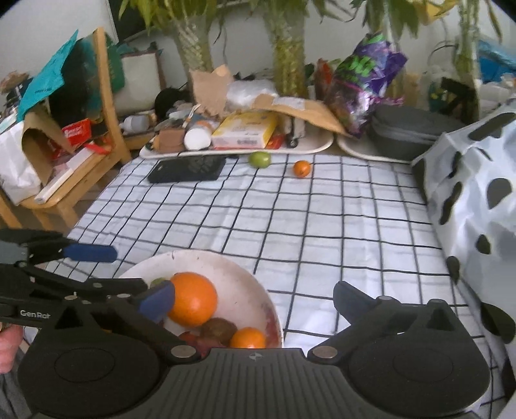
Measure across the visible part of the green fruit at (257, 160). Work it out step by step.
True size ≈ 3.8 cm
Edges: (248, 160), (270, 160)
Apparent size = 270 - 248 = 22 px
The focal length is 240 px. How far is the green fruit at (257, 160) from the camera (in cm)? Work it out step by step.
Distance from the camera = focal length * true size / apparent size = 240 * 3.8 / 22 = 41.5 cm
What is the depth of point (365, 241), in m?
0.27
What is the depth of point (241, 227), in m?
0.31
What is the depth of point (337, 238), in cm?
27.5
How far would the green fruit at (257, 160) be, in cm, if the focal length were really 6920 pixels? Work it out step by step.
Distance from the camera = focal length * true size / apparent size = 6920 * 3.8 / 22 = 1195.3 cm
